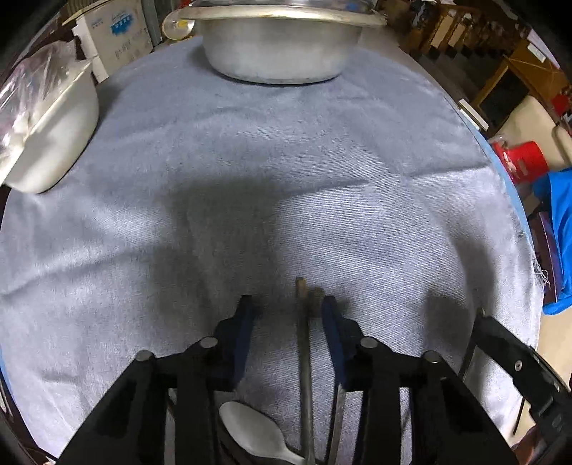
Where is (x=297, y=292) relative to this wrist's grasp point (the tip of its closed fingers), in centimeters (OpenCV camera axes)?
(0.8, -0.6, 0.3)

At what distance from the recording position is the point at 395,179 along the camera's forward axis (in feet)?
0.546

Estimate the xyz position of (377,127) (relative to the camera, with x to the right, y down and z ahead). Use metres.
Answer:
(0.093, -0.119, 0.186)

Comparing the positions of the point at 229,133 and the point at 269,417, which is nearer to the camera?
the point at 269,417

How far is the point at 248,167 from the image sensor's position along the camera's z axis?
15.6 cm

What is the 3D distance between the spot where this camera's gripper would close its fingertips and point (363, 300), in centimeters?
5.2

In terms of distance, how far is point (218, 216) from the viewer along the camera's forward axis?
0.143 meters

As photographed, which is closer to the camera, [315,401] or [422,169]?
[315,401]

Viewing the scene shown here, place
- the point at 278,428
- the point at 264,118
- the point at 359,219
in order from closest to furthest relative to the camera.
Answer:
the point at 278,428, the point at 359,219, the point at 264,118

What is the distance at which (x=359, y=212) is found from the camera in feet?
0.502

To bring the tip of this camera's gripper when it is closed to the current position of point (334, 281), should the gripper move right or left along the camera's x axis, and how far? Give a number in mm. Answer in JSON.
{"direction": "right", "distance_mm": 32}

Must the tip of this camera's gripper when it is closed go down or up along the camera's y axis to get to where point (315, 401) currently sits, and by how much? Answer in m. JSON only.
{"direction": "down", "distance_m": 0.065}

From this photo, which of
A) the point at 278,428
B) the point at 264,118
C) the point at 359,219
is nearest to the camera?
the point at 278,428

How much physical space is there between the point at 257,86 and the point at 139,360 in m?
0.253

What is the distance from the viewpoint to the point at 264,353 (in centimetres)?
12.1

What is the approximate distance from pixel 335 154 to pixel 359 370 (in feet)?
0.518

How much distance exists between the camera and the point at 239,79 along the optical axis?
182 mm

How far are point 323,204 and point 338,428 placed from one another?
158mm

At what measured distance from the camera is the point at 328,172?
0.528ft

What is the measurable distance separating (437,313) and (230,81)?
12.05 inches

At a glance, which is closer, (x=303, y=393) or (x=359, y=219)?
(x=303, y=393)

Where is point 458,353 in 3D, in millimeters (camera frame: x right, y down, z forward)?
(148, 92, 127)

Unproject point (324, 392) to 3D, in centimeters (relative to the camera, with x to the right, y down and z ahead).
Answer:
(2.5, 9.4, 11.6)

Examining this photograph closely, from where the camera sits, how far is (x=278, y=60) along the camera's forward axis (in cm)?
15.2

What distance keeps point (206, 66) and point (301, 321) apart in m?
0.313

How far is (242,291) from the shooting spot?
130mm

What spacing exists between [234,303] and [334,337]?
0.215ft
